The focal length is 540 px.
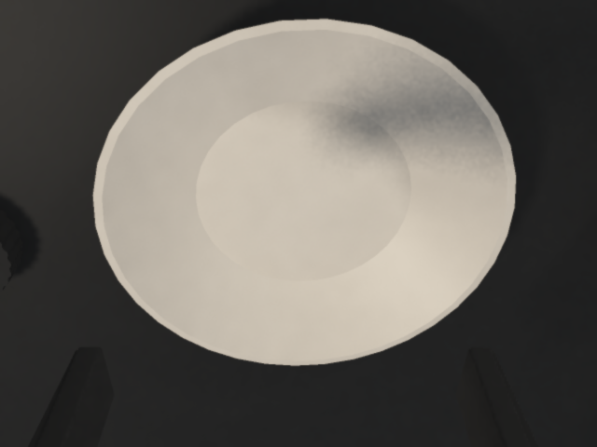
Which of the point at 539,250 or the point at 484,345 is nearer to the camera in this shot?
the point at 539,250

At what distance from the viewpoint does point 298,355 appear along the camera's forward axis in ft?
0.801

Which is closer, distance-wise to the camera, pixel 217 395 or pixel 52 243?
pixel 52 243

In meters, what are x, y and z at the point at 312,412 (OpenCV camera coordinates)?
(0.008, 0.108, 0.308)

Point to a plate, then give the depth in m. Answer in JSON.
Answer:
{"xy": [304, 192], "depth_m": 0.214}

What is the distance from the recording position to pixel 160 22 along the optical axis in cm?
17.7

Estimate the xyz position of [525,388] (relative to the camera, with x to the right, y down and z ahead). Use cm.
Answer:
(12.8, 9.3, 30.4)

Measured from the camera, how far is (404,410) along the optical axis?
310 mm

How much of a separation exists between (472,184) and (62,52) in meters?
0.152

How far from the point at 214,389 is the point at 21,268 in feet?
0.385

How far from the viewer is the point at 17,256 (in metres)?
0.225

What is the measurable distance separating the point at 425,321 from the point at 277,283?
0.067 m

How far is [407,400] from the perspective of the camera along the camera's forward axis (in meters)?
0.305

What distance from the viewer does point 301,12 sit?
17.7 cm

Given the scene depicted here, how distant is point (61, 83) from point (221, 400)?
0.188 meters

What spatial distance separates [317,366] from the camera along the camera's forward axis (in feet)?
0.932

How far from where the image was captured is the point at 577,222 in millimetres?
234
